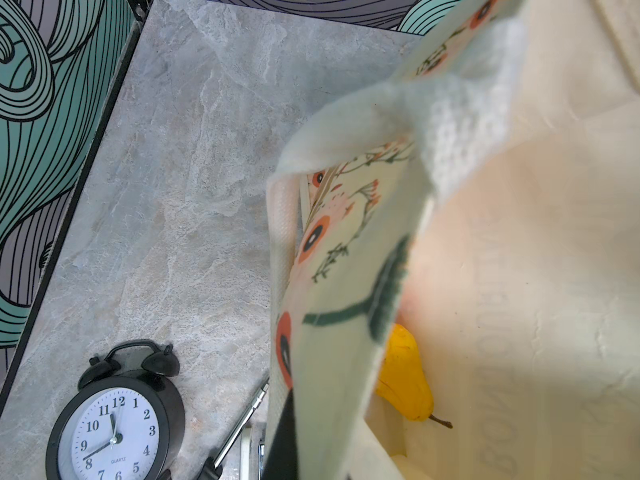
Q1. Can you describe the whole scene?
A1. A cream bag with a floral print stands open on a gray marbled surface, and a yellow fruit with a brown stem can be seen inside it. To the left are a black twin-bell alarm clock with a white face and a thin metal rod with a dark end. Beyond the edge of the surface is a green and gray pattern of swirling black lines.

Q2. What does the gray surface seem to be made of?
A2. It looks like stone or a stone-patterned material.

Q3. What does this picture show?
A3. It shows a close view of an open, cream-colored bag with a floral pattern on a gray surface, with a yellow fruit inside and a black alarm clock nearby.

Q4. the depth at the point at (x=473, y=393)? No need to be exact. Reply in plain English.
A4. About 0.24 meters.

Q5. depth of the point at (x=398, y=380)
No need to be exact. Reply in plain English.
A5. Somewhere near 0.24 meters.

